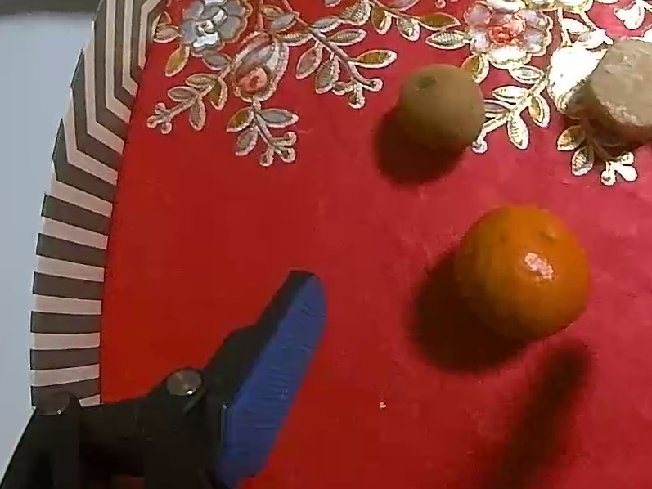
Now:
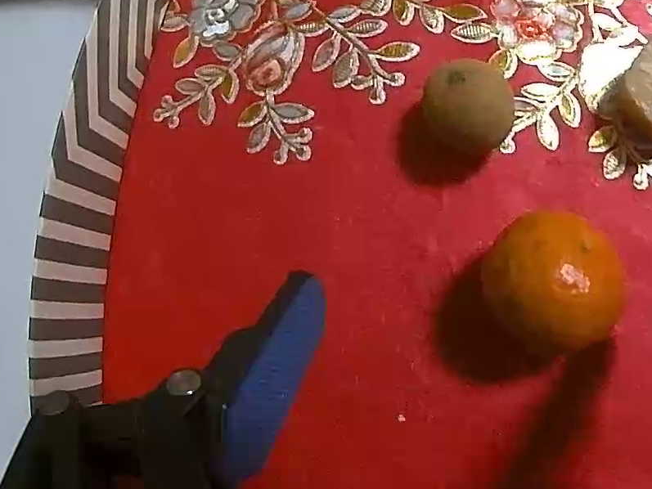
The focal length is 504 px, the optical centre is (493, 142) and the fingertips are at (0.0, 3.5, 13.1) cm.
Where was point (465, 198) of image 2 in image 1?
[440, 195]
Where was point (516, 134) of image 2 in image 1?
[487, 134]
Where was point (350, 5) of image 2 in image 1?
[331, 15]
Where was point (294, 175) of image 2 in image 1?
[279, 176]
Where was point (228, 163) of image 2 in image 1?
[218, 165]
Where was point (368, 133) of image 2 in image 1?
[349, 136]
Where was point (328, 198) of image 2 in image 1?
[311, 197]
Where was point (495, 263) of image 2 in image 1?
[465, 253]
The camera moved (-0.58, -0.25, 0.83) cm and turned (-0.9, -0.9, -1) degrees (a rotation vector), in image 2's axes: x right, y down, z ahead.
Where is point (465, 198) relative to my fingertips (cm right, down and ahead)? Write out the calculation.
Same point in image 1: (440, 195)
Lens distortion: small
With the camera's turn undone = (440, 195) rotated by (0.9, 0.9, 1) degrees = (447, 186)
Disparity in x = 447 − 465 = -18 px
Pixels from centre = 447 − 493 = -46 px
Depth = (focal length × move right − pixels from centre × move ahead) ÷ disparity = (504 × (-0.58) − (-46) × 0.83) ÷ (-18) = (-292.32 − (-38.18)) ÷ (-18) = -254.14 ÷ (-18) = 14.1 cm
Right of the camera = (x − centre x) × depth ÷ focal length = (465 − 493) × 14.1 ÷ 504 = -0.8 cm
Down from the camera = (y − centre y) × depth ÷ focal length = (198 − 142) × 14.1 ÷ 504 = 1.6 cm
From the fingertips = (right, down, depth) − fingertips = (-0.8, 1.6, 14.1) − (0.0, 3.5, 13.1) = (-0.8, -1.9, 1.0) cm
Would closing now pinch that exact spot? no
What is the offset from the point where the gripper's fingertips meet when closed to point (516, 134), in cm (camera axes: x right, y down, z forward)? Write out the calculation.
Same point in image 1: (487, 134)
Lens distortion: small
With the camera's turn undone = (487, 134) rotated by (0.9, 0.9, 1) degrees = (495, 126)
Disparity in x = 495 − 516 = -21 px
Pixels from centre = 495 − 493 = 2 px
Depth = (focal length × move right − pixels from centre × move ahead) ÷ disparity = (504 × (-0.58) − 2 × 0.83) ÷ (-21) = (-292.32 − 1.66) ÷ (-21) = -293.98 ÷ (-21) = 14.0 cm
Right of the camera = (x − centre x) × depth ÷ focal length = (516 − 493) × 14.0 ÷ 504 = 0.6 cm
Down from the camera = (y − centre y) × depth ÷ focal length = (134 − 142) × 14.0 ÷ 504 = -0.2 cm
From the fingertips = (right, down, depth) − fingertips = (0.6, -0.2, 14.0) − (0.0, 3.5, 13.1) = (0.6, -3.7, 0.9) cm
Would closing now pinch that exact spot? no
